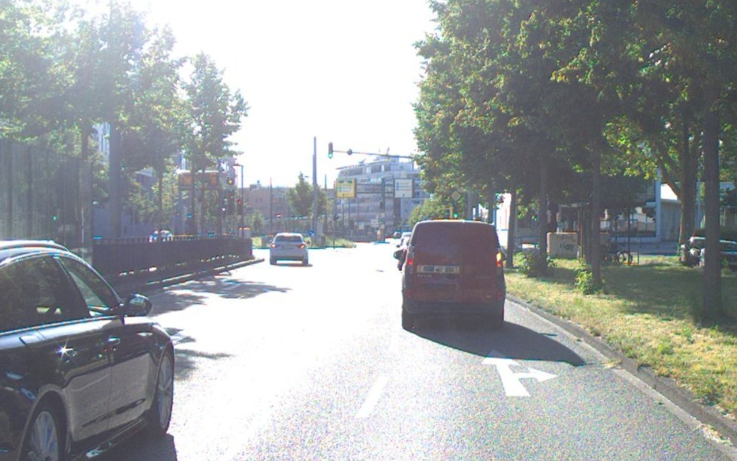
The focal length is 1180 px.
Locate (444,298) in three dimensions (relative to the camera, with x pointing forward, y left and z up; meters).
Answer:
(19.33, -1.24, -1.05)

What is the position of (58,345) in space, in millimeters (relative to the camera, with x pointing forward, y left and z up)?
(6703, 1681, -596)

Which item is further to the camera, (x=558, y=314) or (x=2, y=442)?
(x=558, y=314)

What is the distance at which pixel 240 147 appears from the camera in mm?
48945

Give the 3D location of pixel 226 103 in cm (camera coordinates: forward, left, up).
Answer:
(4816, 561, 483)

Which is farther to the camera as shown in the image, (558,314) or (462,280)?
(558,314)

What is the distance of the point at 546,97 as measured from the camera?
87.5ft

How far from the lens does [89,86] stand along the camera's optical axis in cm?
2715

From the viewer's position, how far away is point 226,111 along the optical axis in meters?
49.1

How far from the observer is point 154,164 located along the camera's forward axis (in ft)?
125

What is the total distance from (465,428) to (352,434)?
100cm

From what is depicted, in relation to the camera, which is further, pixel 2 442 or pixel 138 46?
pixel 138 46

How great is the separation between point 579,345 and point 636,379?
14.0 ft

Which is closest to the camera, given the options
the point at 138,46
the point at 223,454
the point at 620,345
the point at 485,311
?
the point at 223,454

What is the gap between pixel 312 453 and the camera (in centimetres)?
891

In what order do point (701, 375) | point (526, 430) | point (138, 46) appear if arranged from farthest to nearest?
point (138, 46) > point (701, 375) > point (526, 430)

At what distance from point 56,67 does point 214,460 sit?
2044 cm

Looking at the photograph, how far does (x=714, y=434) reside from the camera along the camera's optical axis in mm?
9652

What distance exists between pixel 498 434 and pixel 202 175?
4020cm

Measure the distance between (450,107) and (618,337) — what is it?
3126 centimetres

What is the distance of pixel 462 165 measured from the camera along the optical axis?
4903cm

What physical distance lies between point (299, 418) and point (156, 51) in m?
18.4

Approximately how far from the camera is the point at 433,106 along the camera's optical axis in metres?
48.9
